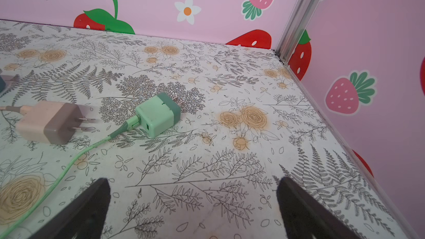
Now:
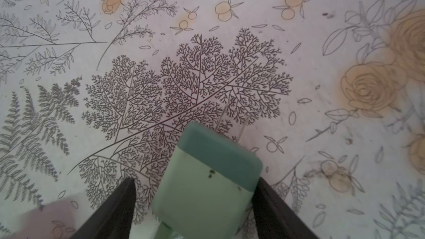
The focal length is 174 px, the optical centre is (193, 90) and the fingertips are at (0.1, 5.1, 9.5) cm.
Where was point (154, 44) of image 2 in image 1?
[160, 77]
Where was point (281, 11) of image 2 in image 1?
[210, 88]
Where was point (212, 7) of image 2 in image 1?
[187, 77]
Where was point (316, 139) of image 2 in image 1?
[204, 125]
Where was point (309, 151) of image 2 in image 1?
[200, 127]
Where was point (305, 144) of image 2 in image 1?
[199, 125]
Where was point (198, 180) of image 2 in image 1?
[158, 103]
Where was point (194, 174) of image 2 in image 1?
[157, 102]
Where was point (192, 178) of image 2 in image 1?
[156, 102]
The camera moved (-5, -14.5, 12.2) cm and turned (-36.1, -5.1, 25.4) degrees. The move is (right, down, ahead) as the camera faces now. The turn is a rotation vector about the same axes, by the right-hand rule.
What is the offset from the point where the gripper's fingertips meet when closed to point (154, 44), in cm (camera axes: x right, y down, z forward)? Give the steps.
In image 1: (160, 77)
Lens distortion: small
Without the rotation = (160, 77) rotated by (36.1, 5.1, -25.4) degrees = (138, -33)
Shift in y = -33 - 44 = -77 px
Pixels from centre = -33 - 90 = -123 px
Depth = (focal length * move down - pixels from centre * move ahead) / shift = (174 * (-14.5) - (-123) * 12.2) / (-77) = (-2523 - (-1500.6)) / (-77) = -1022.4 / (-77) = 13.3 cm
Right of the camera ~ -3.0 cm
Down from the camera ~ -3.3 cm
From the fingertips = (right, down, depth) - fingertips = (-3.0, -3.3, 13.3) - (0.1, 5.1, 9.5) = (-3.1, -8.4, 3.8) cm
Is that point where the fingertips would close? no
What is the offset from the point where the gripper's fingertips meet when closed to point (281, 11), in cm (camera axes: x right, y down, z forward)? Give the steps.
In image 1: (210, 88)
Lens distortion: small
Without the rotation = (210, 88) rotated by (36.1, 5.1, -25.4) degrees = (200, -51)
Shift in x = 200 - 281 = -81 px
Pixels from centre = 200 - 193 = 7 px
Depth = (focal length * move right - pixels from centre * move ahead) / shift = (174 * (-5) - 7 * 12.2) / (-81) = (-870 - 85.4) / (-81) = -955.4 / (-81) = 11.8 cm
Right of the camera ~ 5.9 cm
Down from the camera ~ -5.0 cm
From the fingertips = (right, down, depth) - fingertips = (5.9, -5.0, 11.8) - (0.1, 5.1, 9.5) = (5.8, -10.1, 2.3) cm
Is that point where the fingertips would close? no
